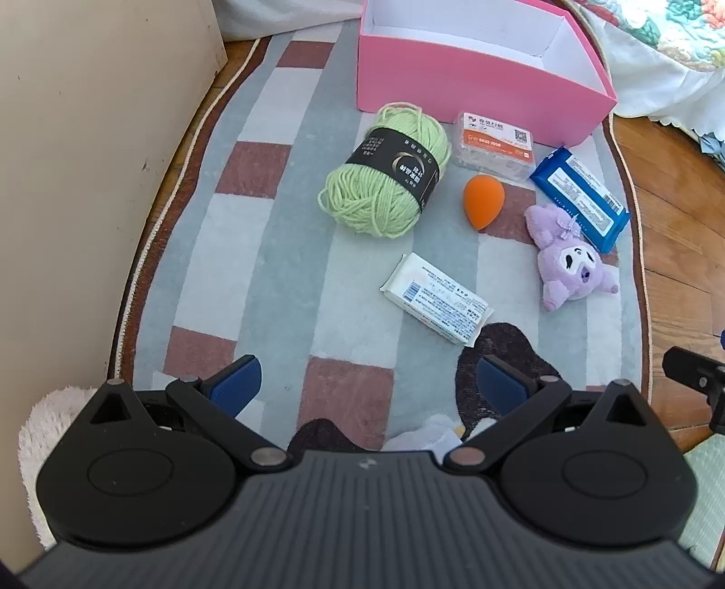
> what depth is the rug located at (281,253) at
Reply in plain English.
Looks like 29.6 cm.
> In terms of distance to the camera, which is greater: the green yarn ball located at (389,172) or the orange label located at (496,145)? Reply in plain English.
The orange label is the farther one.
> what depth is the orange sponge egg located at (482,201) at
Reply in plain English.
28.9 cm.
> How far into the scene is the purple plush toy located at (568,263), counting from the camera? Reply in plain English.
Maybe 26.4 cm.
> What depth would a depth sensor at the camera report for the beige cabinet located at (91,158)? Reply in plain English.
It's 20.3 cm away.
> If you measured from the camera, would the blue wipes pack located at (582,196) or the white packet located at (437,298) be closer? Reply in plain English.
The nearer one is the white packet.
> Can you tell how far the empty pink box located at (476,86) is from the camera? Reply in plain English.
About 28.6 cm from the camera.
